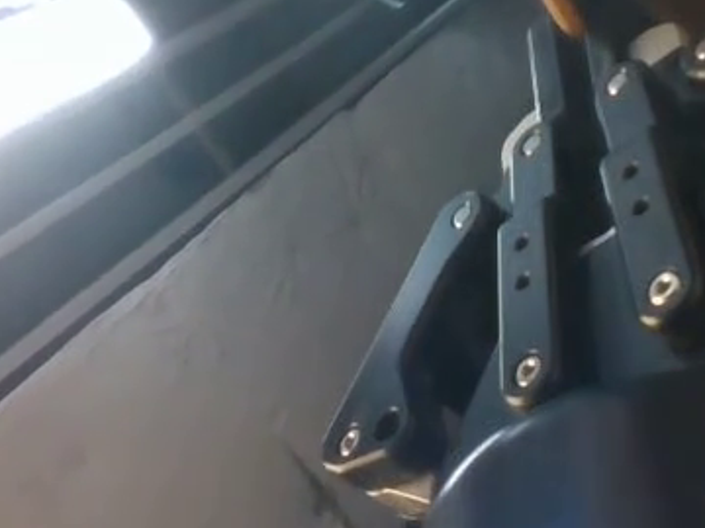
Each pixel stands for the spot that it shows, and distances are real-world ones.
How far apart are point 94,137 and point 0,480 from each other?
81.2cm

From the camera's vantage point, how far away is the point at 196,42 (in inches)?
112.46

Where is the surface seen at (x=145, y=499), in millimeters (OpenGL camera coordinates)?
(-351, -403, -2115)

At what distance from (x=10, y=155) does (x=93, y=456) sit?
60.5 centimetres

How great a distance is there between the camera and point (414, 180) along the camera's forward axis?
3.292m

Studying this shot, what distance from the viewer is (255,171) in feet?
9.090

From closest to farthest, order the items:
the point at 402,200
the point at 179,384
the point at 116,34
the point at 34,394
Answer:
the point at 34,394, the point at 179,384, the point at 116,34, the point at 402,200

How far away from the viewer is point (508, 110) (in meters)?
3.980

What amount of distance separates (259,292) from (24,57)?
2.197ft

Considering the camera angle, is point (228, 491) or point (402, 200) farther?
point (402, 200)

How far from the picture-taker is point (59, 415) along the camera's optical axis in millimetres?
2060

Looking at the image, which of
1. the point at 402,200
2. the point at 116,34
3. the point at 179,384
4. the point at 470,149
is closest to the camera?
the point at 179,384

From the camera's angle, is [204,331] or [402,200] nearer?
[204,331]

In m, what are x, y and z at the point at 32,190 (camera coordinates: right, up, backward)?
(-0.596, 0.140, -2.297)

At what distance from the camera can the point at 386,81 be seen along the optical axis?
341.8cm

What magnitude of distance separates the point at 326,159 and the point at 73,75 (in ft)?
2.482

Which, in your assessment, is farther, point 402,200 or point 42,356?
point 402,200

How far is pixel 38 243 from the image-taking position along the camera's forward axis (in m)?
2.247

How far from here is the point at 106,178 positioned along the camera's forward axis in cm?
244.2

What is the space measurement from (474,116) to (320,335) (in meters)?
1.349

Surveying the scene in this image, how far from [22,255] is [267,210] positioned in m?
0.662

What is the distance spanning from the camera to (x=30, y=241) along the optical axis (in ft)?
7.340

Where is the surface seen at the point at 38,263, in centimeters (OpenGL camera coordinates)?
(-56.6, 0.4, -222.7)
